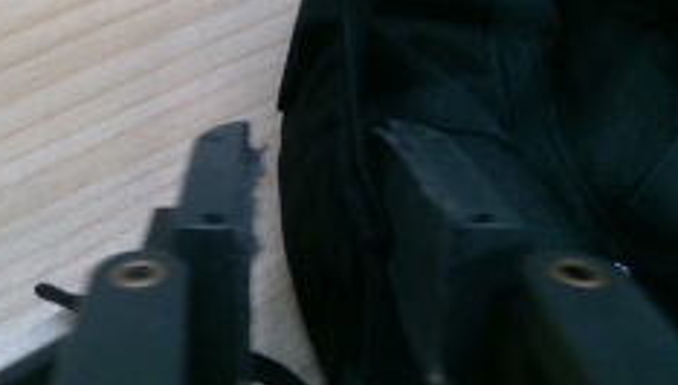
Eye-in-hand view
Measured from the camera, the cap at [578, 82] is 19 cm away.
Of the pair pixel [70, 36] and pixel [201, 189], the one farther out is pixel [70, 36].
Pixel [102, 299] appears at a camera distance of 6 cm.
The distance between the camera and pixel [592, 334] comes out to 6 cm.
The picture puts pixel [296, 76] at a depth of 14 cm.
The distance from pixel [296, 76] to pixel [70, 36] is 7 cm.
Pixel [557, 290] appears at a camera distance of 7 cm.
